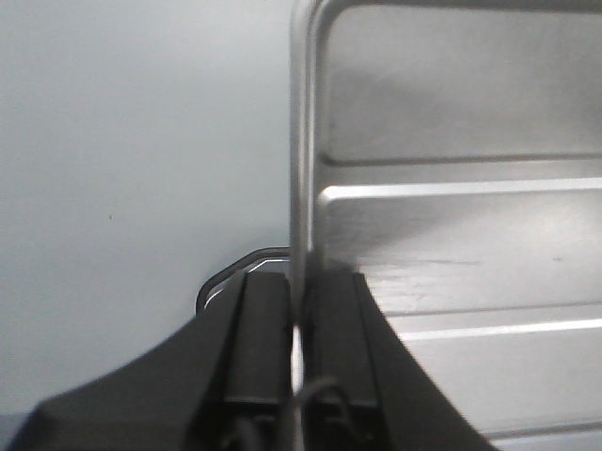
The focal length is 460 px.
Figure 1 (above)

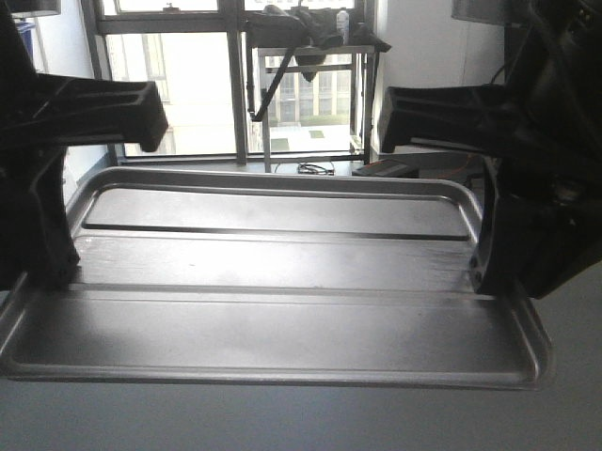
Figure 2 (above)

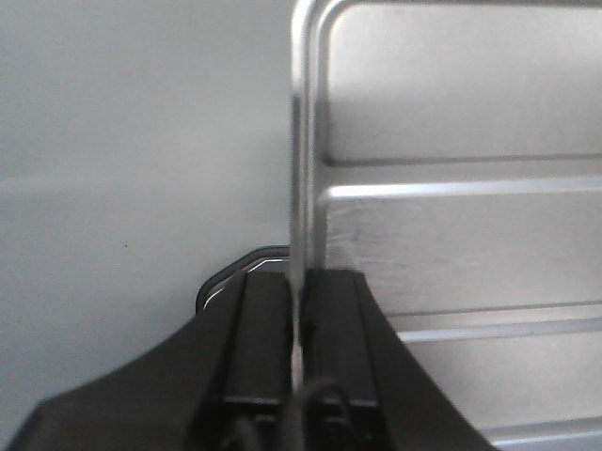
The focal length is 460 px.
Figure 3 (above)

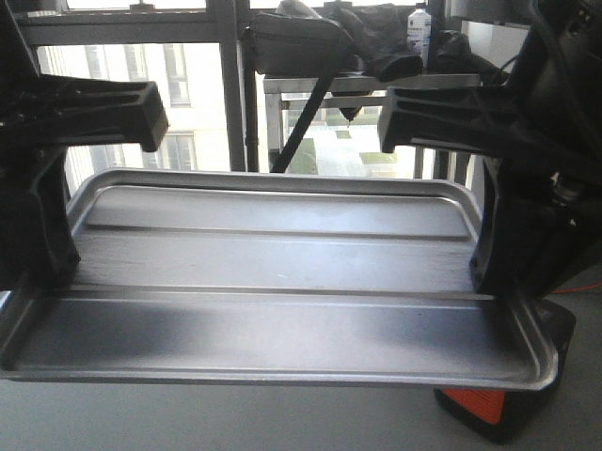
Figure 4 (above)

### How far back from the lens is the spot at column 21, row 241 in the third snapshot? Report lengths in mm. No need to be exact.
Relative to the camera, the spot at column 21, row 241 in the third snapshot sits at a depth of 930 millimetres.

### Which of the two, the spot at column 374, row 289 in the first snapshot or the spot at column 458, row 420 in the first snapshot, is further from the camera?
Depth comparison of the spot at column 374, row 289 in the first snapshot and the spot at column 458, row 420 in the first snapshot: the farther is the spot at column 374, row 289 in the first snapshot.

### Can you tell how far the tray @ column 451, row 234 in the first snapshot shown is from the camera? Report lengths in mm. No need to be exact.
The depth of the tray @ column 451, row 234 in the first snapshot shown is 132 millimetres.

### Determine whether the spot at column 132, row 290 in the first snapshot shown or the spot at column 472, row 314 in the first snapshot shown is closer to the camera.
The spot at column 132, row 290 in the first snapshot shown and the spot at column 472, row 314 in the first snapshot shown differ in depth, and the closer of them is the spot at column 472, row 314 in the first snapshot shown.

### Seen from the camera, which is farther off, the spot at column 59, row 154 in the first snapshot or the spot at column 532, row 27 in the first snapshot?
From the camera's viewpoint, the farther of the spot at column 59, row 154 in the first snapshot and the spot at column 532, row 27 in the first snapshot is the spot at column 59, row 154 in the first snapshot.

